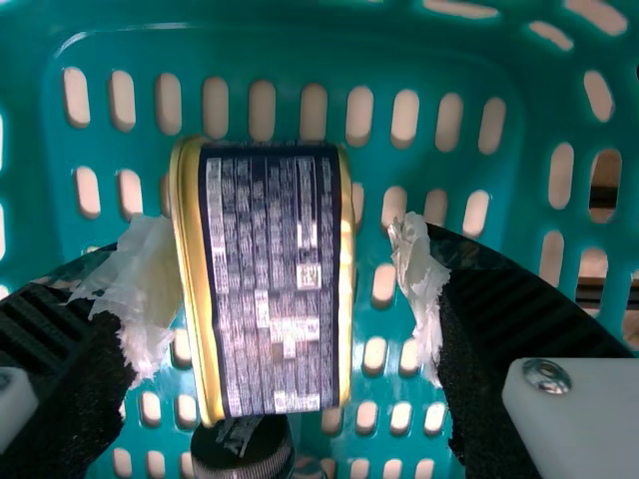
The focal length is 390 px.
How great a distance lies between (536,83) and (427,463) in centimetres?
19.0

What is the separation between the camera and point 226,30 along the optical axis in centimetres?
13.9

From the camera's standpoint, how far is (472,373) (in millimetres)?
77

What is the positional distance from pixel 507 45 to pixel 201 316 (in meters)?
0.138

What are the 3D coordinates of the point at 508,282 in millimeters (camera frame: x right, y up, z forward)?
(46, -12, 94)

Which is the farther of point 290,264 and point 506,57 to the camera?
point 506,57

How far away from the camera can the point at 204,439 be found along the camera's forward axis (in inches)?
6.02

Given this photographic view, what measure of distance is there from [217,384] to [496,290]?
84 millimetres

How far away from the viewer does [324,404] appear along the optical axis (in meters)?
0.124

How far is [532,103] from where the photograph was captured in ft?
0.485

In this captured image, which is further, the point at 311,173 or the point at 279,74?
the point at 279,74

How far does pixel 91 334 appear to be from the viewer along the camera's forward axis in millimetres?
82

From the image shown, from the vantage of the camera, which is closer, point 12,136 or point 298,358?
point 298,358

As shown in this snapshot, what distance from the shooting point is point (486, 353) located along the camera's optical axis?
76 millimetres

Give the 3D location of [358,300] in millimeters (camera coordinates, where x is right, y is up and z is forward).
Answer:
(18, -30, 175)

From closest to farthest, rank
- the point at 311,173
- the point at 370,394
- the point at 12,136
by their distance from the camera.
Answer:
the point at 311,173
the point at 12,136
the point at 370,394

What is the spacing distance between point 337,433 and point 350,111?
157 mm

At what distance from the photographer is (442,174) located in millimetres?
159

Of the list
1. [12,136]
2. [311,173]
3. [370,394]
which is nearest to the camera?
[311,173]

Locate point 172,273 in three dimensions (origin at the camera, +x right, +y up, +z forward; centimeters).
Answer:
(-4.4, -1.2, 11.5)

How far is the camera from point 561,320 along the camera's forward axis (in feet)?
0.266

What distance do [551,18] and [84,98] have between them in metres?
0.163

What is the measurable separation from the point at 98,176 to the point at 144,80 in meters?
0.043
